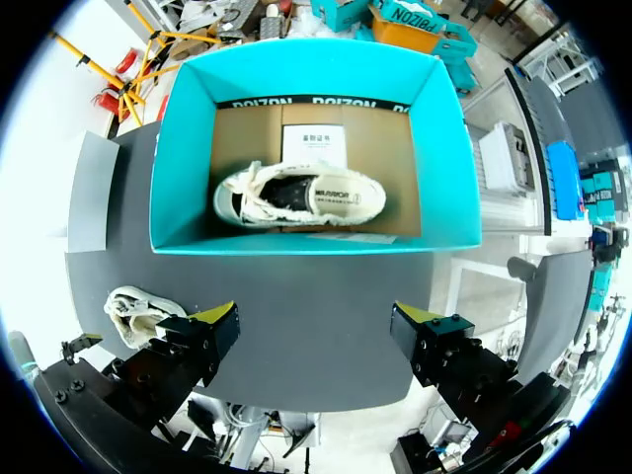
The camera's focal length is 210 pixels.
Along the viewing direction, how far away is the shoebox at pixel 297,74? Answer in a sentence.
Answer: In camera coordinates, the shoebox at pixel 297,74 has a depth of 26.0 cm.
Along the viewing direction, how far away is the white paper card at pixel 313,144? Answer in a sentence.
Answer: In camera coordinates, the white paper card at pixel 313,144 has a depth of 34.5 cm.
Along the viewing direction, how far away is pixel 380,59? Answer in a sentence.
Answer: In camera coordinates, pixel 380,59 has a depth of 21.9 cm.
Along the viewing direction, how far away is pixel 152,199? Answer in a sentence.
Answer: In camera coordinates, pixel 152,199 has a depth of 19.2 cm.
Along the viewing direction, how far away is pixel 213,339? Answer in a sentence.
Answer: In camera coordinates, pixel 213,339 has a depth of 8.0 cm.
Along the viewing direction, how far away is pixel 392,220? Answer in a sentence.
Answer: In camera coordinates, pixel 392,220 has a depth of 34.4 cm.
